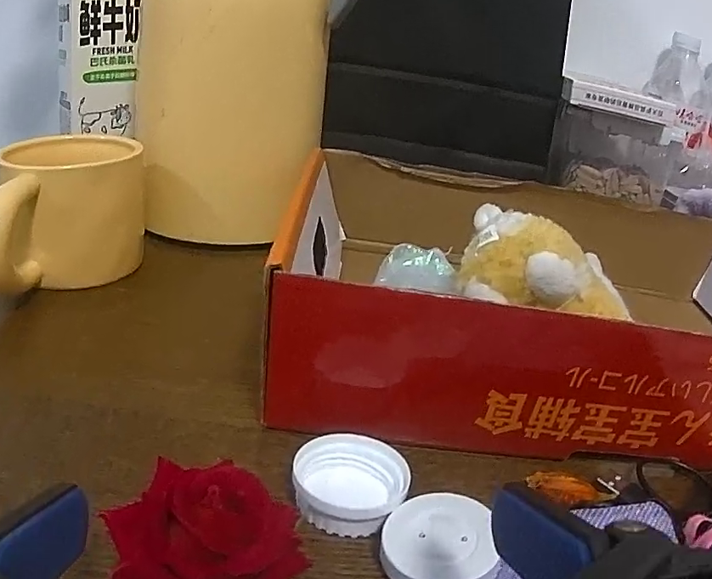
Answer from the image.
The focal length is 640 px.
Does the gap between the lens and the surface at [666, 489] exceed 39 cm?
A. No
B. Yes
A.
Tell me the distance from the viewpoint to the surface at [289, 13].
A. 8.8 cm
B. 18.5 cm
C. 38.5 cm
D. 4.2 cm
C.
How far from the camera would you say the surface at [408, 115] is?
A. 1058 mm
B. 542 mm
B.
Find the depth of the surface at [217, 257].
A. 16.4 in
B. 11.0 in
A.
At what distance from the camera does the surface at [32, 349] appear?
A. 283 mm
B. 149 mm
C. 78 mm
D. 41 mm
A.
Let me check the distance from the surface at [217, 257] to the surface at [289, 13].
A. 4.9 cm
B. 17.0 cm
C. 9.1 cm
B.
